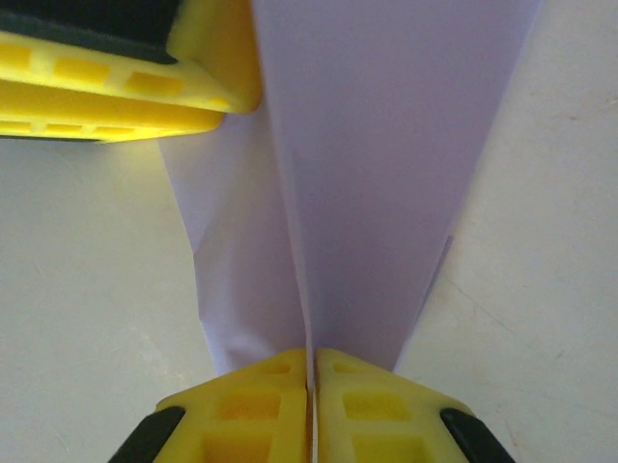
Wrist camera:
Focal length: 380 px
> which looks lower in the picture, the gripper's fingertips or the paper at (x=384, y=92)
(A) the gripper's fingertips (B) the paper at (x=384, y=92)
A
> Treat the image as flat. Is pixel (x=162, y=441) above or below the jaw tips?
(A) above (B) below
B
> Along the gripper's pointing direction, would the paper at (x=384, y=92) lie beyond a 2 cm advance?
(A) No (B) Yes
B
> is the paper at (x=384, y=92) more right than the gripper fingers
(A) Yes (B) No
A
